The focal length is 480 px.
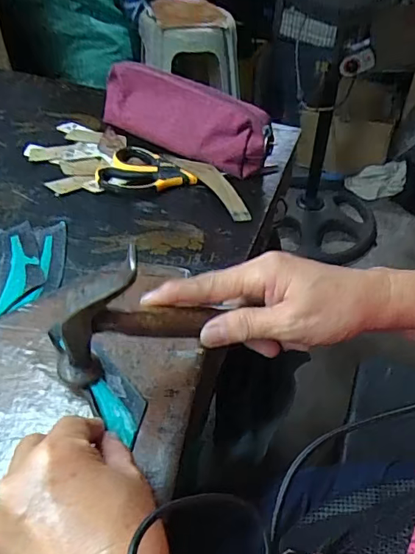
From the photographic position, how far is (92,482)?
21.9 centimetres

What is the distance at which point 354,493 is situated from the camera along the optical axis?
348 mm

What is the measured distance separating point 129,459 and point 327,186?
168.8 centimetres

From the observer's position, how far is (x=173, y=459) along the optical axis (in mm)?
300

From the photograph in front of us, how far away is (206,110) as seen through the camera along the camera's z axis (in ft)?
1.831

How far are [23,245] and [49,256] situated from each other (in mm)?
30

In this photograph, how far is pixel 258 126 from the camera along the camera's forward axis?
0.546 metres

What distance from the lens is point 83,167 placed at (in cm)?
58.2

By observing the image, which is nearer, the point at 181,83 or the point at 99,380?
the point at 99,380

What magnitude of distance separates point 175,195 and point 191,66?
1.147 metres

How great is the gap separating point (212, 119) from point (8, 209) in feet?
0.775

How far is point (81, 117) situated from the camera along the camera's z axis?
26.66 inches

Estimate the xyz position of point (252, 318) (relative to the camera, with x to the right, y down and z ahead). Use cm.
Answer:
(3.0, 2.8, 31.0)

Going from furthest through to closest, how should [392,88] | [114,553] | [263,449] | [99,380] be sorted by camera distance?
[392,88], [263,449], [99,380], [114,553]

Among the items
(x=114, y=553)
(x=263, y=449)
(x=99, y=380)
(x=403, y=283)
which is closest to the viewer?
(x=114, y=553)

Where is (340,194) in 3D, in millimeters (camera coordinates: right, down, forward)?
(483, -286, 1735)

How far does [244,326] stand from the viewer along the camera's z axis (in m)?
0.310

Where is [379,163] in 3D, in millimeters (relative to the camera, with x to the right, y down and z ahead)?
(641, -412, 1785)

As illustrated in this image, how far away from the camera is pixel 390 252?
5.221 feet

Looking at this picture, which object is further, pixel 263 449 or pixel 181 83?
pixel 263 449

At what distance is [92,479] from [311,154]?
5.595ft

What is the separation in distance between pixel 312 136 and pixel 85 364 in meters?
1.559
